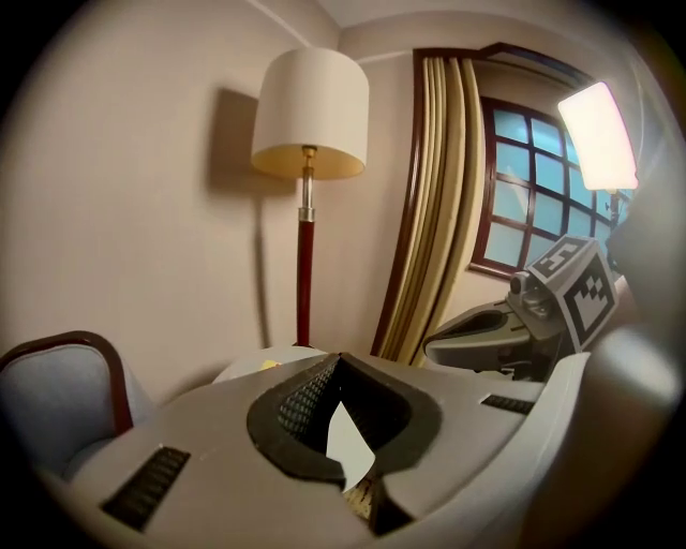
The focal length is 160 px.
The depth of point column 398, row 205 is 72.2 centimeters.
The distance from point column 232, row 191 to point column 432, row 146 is 94.2 centimeters.
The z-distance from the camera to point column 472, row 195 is 54.5 centimeters.
